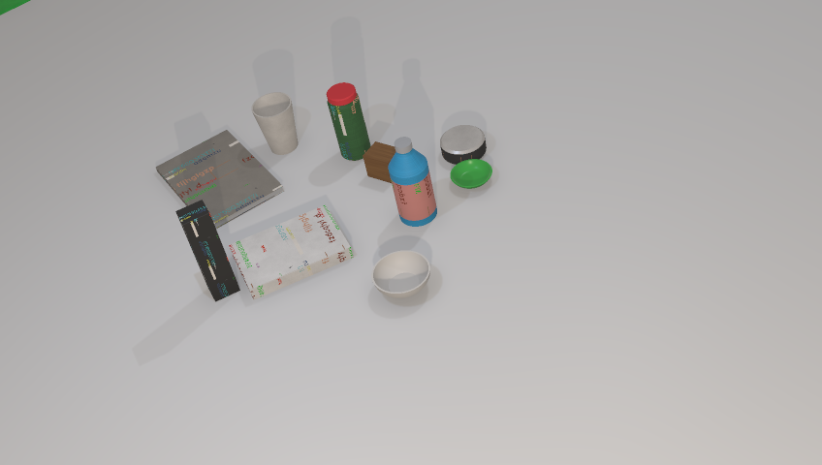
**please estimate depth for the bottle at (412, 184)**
1.94m, roughly.

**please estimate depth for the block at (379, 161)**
2.08m, roughly.

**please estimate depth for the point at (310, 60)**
2.44m, roughly.

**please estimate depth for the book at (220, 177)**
2.18m, roughly.

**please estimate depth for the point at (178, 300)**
1.97m, roughly.

